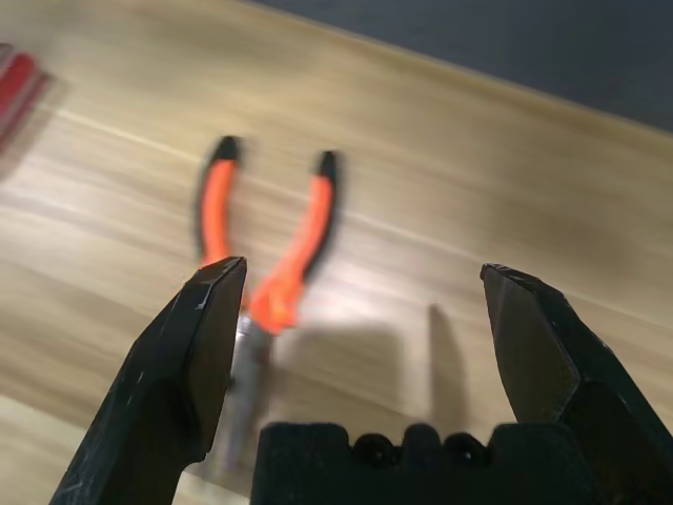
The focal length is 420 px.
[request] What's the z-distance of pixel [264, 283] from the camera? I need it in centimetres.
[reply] 20.4 centimetres
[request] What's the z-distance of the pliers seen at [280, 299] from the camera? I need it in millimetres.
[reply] 197 millimetres
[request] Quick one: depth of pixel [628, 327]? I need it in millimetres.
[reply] 198 millimetres
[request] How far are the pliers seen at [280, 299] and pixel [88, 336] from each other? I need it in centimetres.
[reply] 9.5 centimetres
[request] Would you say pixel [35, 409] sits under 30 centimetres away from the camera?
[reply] yes
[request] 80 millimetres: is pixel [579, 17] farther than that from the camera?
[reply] yes
